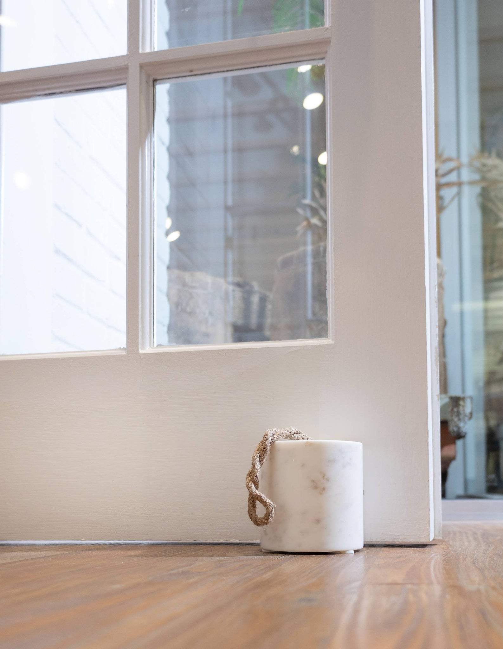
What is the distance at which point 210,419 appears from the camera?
1.00 meters

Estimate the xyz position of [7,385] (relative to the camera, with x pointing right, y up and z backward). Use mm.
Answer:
(-384, -97, -1094)

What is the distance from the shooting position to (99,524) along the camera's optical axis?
1.03 m

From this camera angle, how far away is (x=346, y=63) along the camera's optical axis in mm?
1027

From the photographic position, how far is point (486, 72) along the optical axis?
10.3 ft

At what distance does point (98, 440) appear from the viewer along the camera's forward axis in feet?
3.43

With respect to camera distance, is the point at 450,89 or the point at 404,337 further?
the point at 450,89

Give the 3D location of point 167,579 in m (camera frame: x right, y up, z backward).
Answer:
(-0.07, -0.23, -0.62)

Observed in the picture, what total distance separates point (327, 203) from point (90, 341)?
437 mm

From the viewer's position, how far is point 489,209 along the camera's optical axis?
310cm

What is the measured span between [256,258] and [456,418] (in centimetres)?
159

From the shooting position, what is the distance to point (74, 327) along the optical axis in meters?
1.15

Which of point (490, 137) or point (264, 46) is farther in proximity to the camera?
point (490, 137)

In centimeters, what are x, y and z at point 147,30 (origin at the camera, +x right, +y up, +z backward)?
(-17, 48, -112)

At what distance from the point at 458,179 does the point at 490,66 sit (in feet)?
1.79

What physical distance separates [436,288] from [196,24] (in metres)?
0.58

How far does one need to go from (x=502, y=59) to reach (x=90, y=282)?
2.68 meters

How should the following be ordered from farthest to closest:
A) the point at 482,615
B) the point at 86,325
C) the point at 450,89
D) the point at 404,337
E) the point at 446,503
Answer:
the point at 450,89 → the point at 446,503 → the point at 86,325 → the point at 404,337 → the point at 482,615

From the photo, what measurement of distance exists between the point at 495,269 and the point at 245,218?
213 cm

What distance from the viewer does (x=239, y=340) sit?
1096mm

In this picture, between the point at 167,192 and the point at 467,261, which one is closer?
the point at 167,192

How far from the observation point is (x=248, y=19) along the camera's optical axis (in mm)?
1117

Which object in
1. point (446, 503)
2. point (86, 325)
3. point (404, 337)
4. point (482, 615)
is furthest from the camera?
point (446, 503)
